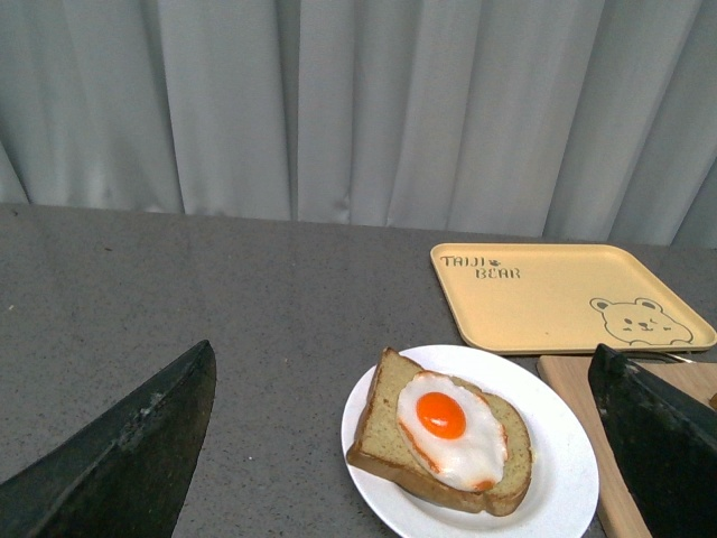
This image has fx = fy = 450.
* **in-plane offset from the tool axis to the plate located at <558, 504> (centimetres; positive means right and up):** [13.8, -24.4]
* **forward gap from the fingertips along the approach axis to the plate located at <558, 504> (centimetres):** 12.0
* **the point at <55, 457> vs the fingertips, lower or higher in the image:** lower
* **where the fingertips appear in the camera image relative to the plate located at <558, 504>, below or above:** above
